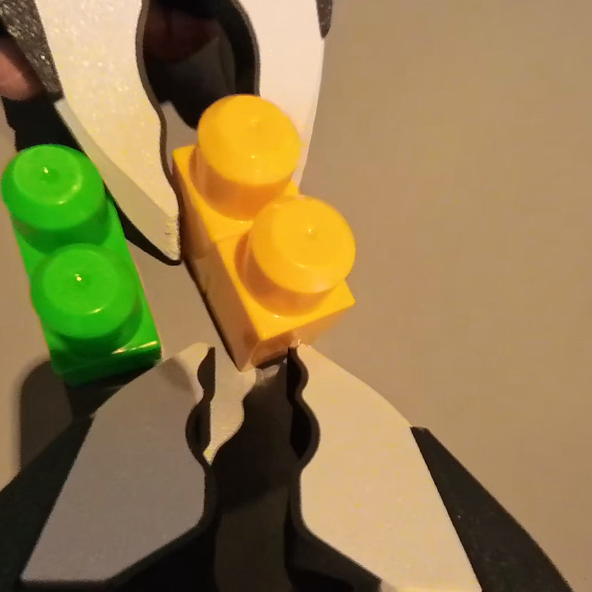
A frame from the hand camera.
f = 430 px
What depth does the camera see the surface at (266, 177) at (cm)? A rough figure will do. 12
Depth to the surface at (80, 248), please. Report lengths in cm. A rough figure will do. 11
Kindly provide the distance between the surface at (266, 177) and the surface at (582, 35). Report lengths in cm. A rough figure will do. 25
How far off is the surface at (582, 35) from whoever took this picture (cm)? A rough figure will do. 28
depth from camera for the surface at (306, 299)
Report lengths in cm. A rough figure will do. 11
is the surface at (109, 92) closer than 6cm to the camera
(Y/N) N
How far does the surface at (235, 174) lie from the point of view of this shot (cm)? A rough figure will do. 12
